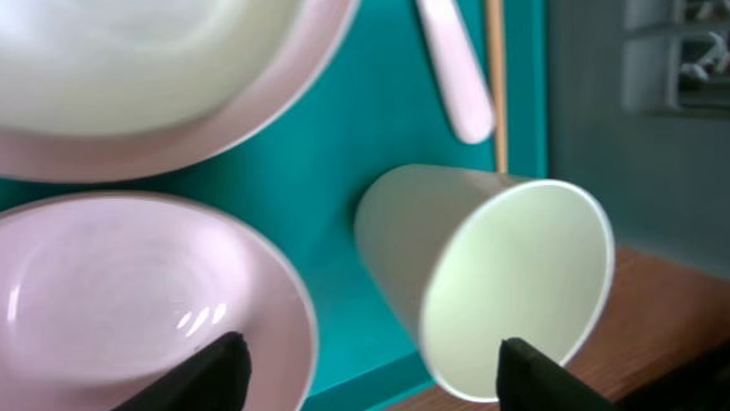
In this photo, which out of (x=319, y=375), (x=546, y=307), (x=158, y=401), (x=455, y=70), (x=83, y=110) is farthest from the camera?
(x=319, y=375)

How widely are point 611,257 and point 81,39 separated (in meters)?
0.19

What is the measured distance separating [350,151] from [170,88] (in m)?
0.07

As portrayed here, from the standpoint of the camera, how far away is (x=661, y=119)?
154mm

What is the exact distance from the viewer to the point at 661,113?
0.506 feet

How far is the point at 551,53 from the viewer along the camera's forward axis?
0.624 feet

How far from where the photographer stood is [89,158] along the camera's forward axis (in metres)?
0.13

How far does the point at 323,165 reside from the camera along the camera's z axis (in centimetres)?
17.9

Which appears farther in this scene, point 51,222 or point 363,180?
point 363,180

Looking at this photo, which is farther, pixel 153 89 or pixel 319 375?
pixel 319 375

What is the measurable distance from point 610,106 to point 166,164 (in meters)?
0.18

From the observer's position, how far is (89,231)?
0.494 feet

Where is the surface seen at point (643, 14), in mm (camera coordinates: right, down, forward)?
(105, -72, 150)

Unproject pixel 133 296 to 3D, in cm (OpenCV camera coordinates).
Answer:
(-9.2, 3.6, 16.2)

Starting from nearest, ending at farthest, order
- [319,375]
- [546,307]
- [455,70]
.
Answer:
[546,307], [455,70], [319,375]

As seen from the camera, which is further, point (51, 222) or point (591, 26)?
point (591, 26)

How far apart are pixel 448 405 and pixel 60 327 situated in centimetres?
21.2

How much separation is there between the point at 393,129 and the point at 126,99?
0.10 metres

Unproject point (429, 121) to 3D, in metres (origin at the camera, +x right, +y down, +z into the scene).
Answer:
(0.031, -0.040, 0.192)

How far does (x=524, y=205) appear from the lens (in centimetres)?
15.0

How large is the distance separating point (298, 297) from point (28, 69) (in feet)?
0.36

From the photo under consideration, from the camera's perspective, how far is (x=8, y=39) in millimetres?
125

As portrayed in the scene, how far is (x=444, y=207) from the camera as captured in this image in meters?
0.13
